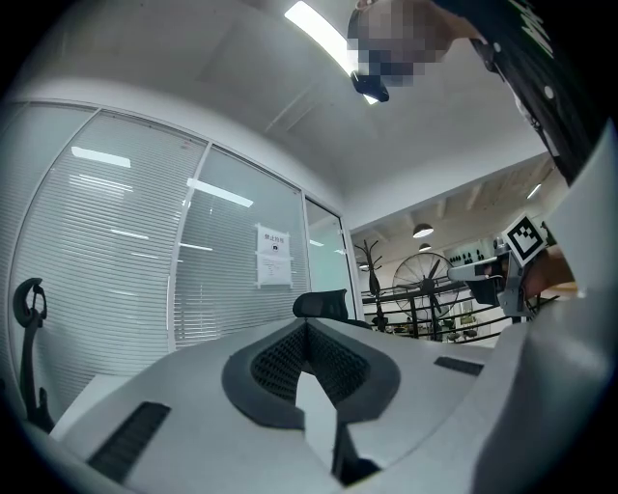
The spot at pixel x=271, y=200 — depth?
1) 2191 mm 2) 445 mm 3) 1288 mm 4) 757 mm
3
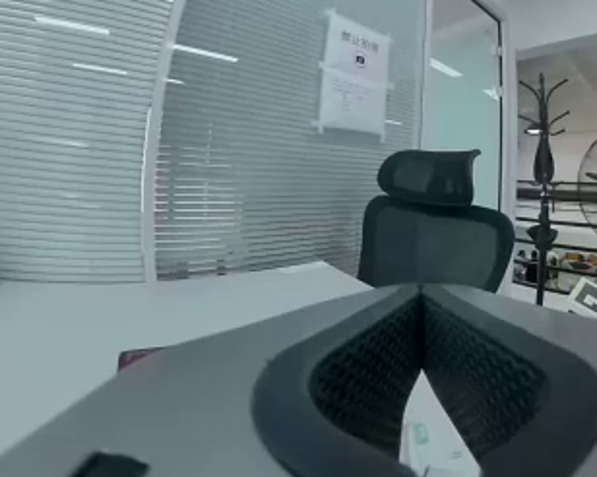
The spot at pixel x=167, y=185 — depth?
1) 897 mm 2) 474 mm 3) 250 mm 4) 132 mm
1
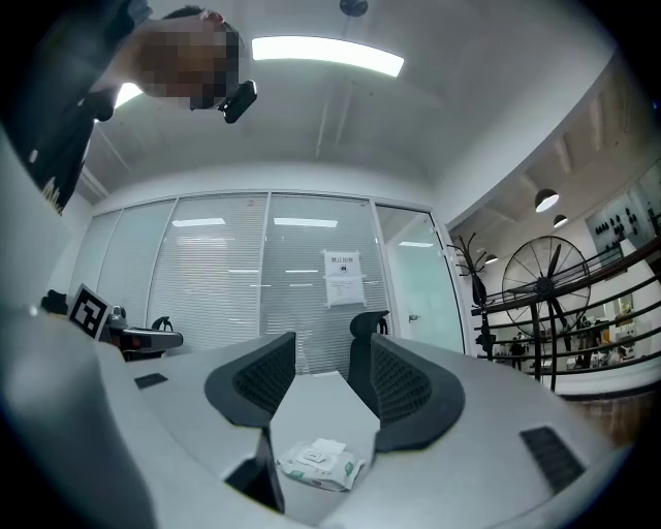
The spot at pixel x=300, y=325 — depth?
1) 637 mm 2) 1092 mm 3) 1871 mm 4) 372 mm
2
